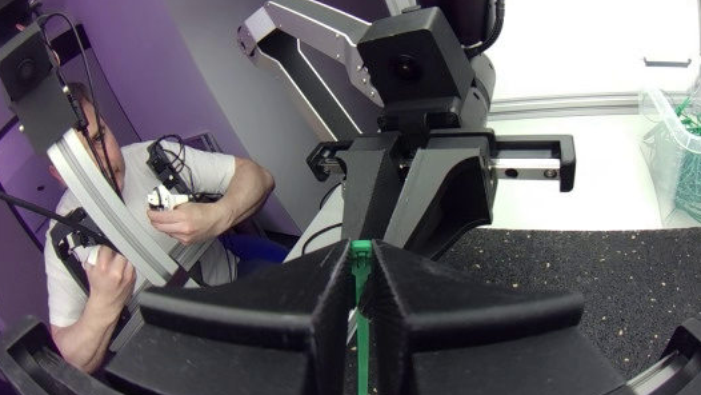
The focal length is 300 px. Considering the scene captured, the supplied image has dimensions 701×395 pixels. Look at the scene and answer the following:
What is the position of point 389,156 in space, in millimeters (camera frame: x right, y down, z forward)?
(20, -20, 149)

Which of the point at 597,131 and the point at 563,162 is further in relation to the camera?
the point at 597,131

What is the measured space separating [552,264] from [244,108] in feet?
4.471

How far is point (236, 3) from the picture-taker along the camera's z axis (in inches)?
46.27

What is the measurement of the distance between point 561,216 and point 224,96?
1.341 meters

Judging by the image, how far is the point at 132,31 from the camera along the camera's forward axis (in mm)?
1139

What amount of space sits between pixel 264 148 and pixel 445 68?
1.407 m

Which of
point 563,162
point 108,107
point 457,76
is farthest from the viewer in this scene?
point 108,107

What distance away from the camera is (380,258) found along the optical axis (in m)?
0.082

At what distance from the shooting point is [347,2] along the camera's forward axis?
1.711 metres

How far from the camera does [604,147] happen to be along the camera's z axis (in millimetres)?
427

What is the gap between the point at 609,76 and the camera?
0.444 metres

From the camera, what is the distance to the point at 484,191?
0.137 m

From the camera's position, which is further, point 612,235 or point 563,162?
point 612,235

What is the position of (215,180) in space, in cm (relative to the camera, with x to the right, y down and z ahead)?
(-32.6, -3.4, 68.0)

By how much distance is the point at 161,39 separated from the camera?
108.2 cm

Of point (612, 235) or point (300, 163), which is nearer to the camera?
point (612, 235)

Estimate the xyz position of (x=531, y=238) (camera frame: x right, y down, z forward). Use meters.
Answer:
(0.256, 0.064, 0.376)

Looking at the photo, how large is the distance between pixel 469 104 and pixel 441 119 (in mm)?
24

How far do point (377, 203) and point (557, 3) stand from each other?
0.624 metres

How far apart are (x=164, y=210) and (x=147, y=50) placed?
4.161 ft

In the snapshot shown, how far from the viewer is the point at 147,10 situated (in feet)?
3.217

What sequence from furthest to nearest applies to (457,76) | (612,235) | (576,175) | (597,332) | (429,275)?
(576,175), (612,235), (597,332), (457,76), (429,275)
